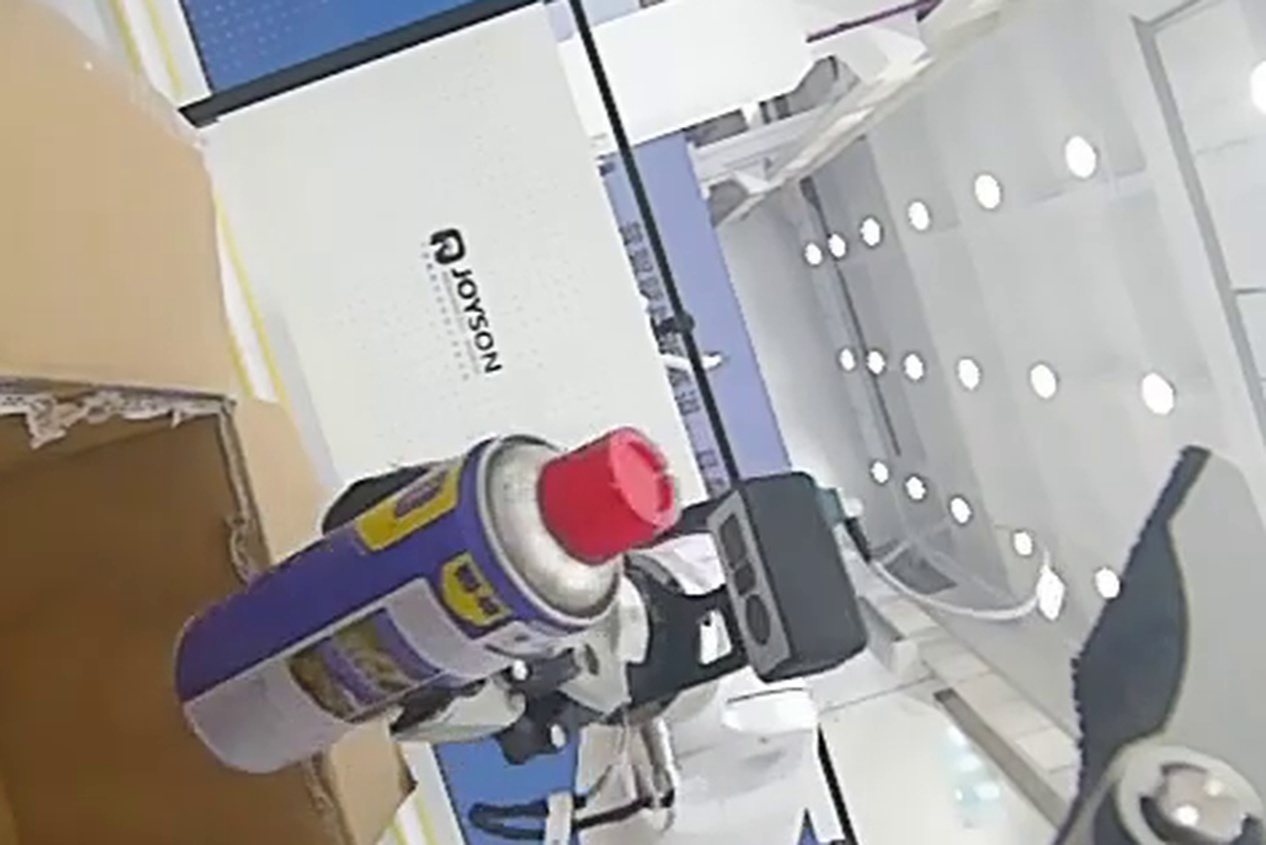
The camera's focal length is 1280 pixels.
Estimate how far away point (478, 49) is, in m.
3.190
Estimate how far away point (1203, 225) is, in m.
5.696
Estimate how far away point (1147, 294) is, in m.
6.291
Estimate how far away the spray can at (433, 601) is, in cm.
38.0
